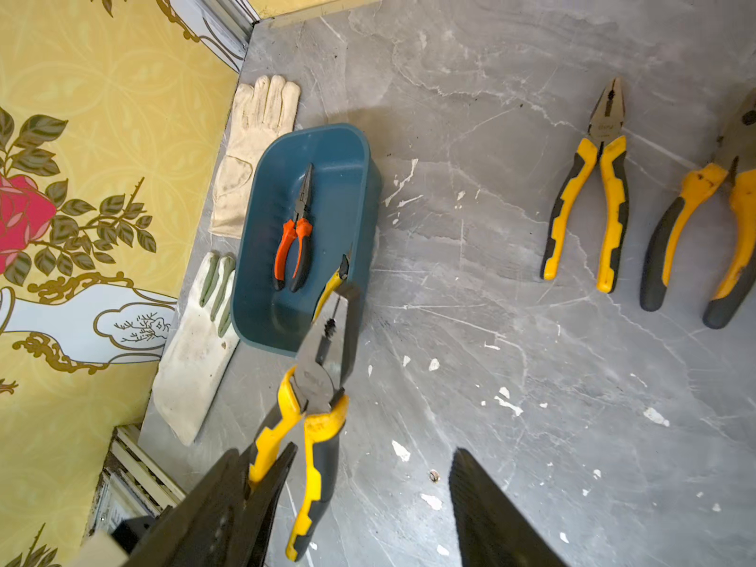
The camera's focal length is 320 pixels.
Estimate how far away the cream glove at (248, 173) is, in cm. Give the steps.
Physical size ≈ 24.9 cm
Endpoints: (233, 237), (272, 77)
Size in the image = sqrt((272 - 233)^2 + (237 - 77)^2) = 165 px
Depth = focal length * physical size / size in the image = 320 * 24.9 / 165 = 48.3 cm
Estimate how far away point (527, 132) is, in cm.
31.8
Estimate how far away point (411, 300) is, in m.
0.34
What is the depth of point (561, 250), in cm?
27.6
